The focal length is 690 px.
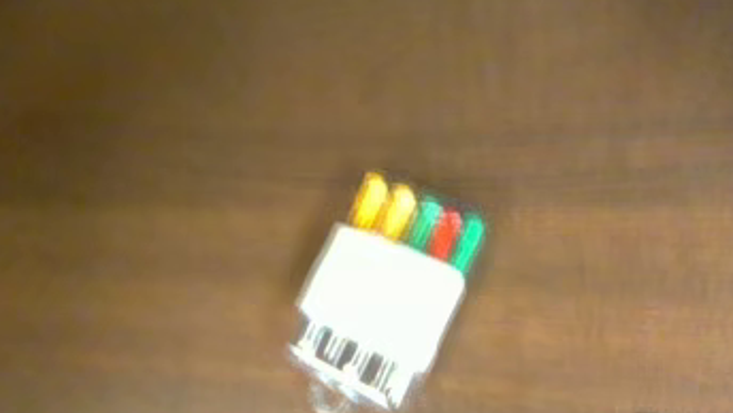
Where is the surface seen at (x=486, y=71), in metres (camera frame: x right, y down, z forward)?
(0.066, -0.076, 0.397)

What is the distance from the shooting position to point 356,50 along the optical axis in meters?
0.42

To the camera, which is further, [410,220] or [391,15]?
[391,15]

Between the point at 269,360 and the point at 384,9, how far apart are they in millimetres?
219

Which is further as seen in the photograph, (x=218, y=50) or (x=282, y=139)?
(x=218, y=50)

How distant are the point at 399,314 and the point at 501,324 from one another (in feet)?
0.18

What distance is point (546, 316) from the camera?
35.7cm

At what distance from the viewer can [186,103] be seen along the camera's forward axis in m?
0.44

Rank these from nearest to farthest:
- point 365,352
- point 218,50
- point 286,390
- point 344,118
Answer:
point 365,352 < point 286,390 < point 344,118 < point 218,50

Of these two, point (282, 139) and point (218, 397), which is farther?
point (282, 139)

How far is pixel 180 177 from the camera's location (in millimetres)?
429

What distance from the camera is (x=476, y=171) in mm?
384

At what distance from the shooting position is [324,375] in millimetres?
359

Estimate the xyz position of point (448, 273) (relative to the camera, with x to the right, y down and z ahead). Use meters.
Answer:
(0.040, 0.033, 0.349)

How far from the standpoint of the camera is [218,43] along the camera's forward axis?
0.45 m

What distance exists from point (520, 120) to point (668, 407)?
0.16 m

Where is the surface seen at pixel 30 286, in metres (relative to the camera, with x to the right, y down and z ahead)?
(-0.223, 0.053, 0.437)

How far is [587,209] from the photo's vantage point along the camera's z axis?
14.37 inches

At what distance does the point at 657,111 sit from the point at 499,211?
9.3 centimetres

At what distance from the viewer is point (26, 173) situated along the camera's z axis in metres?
0.46

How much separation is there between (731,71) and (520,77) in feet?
0.33

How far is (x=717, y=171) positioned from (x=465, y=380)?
0.523 feet

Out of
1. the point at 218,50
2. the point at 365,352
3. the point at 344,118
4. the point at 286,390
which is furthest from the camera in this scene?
the point at 218,50
